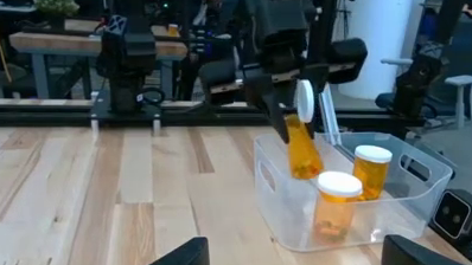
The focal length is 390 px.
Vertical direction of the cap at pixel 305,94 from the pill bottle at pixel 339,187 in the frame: up
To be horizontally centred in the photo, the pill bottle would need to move left.
